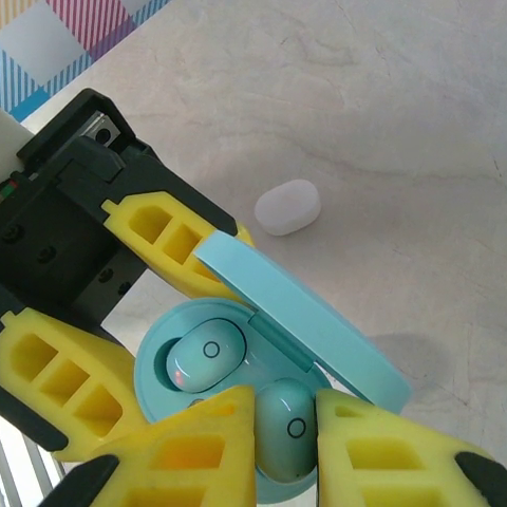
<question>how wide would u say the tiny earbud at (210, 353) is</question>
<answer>Approximately 0.6 inches</answer>
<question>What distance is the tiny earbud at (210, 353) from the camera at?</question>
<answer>Approximately 4.1 inches</answer>
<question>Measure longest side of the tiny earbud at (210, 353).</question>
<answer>Approximately 0.8 inches</answer>
